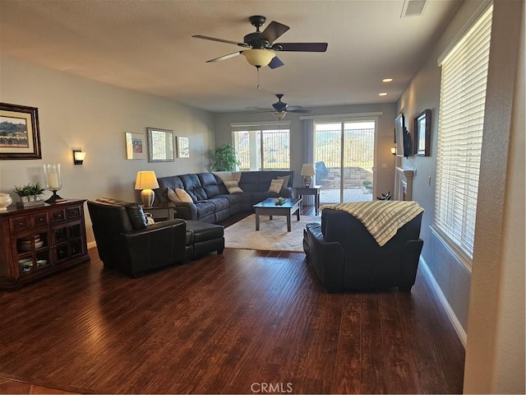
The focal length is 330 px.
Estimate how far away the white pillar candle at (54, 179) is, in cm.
404.7
